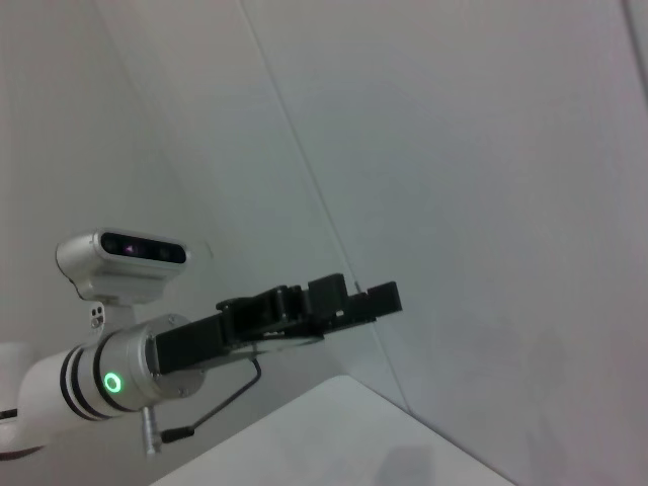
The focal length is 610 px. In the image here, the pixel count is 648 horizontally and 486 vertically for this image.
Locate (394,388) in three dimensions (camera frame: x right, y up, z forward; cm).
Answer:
(6.9, -15.7, 66.9)

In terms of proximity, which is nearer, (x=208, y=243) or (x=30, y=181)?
(x=30, y=181)

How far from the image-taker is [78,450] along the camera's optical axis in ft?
3.031

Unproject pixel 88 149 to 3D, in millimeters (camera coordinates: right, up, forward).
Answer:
(-374, 147, 953)

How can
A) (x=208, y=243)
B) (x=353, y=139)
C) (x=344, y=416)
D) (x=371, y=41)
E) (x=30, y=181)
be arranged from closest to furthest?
(x=371, y=41), (x=353, y=139), (x=344, y=416), (x=30, y=181), (x=208, y=243)

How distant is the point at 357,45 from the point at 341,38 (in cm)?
2.0

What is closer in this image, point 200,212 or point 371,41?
point 371,41

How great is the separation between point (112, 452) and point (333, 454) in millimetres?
452

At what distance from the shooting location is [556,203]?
31.8cm

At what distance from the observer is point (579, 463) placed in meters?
0.405

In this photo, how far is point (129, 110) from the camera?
3.197ft

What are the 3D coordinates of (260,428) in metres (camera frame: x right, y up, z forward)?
(-0.088, -0.231, 0.772)

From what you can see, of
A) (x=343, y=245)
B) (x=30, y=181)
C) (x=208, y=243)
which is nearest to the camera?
(x=343, y=245)

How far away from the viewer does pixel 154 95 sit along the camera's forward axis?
3.192 feet

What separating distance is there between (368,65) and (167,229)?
66.9 cm

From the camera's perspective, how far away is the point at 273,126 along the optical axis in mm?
610

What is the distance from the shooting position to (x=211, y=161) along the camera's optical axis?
2.814 feet

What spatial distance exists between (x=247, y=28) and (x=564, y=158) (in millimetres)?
363

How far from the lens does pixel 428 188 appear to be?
1.387ft

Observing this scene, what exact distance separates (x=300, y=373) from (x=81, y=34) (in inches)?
23.94

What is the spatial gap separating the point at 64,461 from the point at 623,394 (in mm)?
837

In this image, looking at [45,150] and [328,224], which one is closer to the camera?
[328,224]

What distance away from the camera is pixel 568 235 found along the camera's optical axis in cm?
32.0
